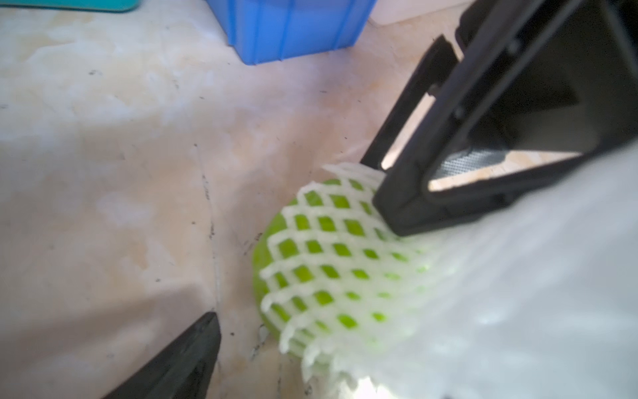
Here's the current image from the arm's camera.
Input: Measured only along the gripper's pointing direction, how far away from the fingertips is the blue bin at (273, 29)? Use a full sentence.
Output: In the gripper's forward direction, the gap from the tips to the blue bin at (273, 29) measures 5 inches.
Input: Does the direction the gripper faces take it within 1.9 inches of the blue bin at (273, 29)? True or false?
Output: false
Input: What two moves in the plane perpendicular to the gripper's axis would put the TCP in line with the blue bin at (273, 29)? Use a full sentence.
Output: Aligning the claw with the blue bin at (273, 29) in the gripper's own frame takes 1 inch left and 5 inches up.
